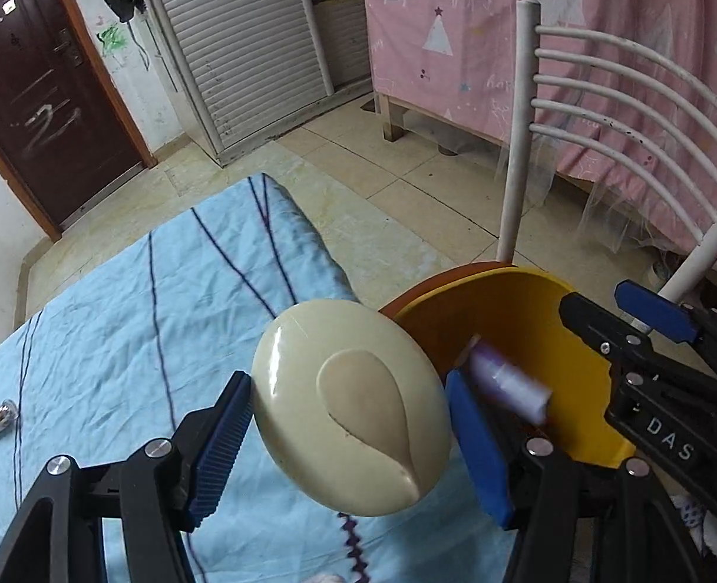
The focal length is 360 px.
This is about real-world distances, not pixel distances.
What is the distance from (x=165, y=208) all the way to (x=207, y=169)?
0.33 metres

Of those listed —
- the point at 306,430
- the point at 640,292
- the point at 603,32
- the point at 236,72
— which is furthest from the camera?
the point at 236,72

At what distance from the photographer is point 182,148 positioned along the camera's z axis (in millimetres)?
2043

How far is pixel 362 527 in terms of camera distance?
0.13 metres

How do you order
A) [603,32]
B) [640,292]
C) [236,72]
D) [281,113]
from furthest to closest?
[281,113] > [236,72] > [603,32] > [640,292]

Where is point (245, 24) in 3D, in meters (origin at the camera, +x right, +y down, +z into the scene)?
(-0.531, -1.283, 1.329)

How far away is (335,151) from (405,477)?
172.6cm

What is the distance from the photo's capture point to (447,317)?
0.35m

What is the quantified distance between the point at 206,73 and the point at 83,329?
1.65 meters

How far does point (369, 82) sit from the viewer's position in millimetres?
1977

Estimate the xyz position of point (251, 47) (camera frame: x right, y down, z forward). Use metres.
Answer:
(-0.516, -1.199, 1.429)

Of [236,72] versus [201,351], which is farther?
[236,72]

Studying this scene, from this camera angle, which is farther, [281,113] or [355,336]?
[281,113]

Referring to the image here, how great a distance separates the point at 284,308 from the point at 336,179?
4.631ft

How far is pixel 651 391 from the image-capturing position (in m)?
0.09

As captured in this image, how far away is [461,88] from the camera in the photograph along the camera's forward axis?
3.616 feet

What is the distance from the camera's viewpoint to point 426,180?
143.2cm

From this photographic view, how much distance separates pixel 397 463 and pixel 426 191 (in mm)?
1396

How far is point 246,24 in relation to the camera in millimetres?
1330

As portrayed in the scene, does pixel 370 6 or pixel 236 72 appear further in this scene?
pixel 236 72

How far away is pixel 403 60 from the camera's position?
3.935 feet

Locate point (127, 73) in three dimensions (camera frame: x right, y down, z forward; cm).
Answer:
(-135.8, -129.0, 152.5)

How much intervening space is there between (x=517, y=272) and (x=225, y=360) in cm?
26.8
